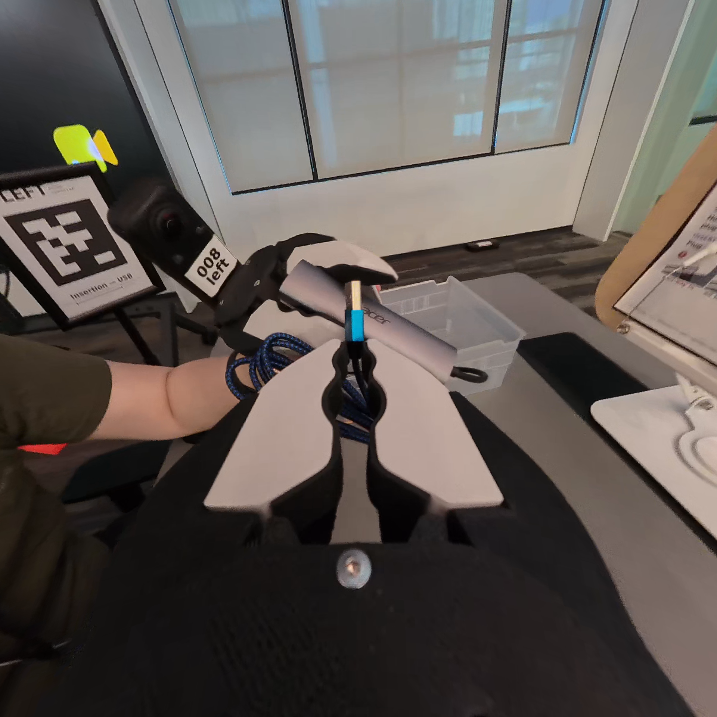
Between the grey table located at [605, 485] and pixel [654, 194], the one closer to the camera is the grey table located at [605, 485].
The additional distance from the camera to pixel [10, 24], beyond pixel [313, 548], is 818 millimetres.
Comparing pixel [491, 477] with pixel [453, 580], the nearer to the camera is pixel [453, 580].
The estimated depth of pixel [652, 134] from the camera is 2436 millimetres.
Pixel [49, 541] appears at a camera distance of 334 millimetres.
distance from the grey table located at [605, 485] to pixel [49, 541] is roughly 615 millimetres
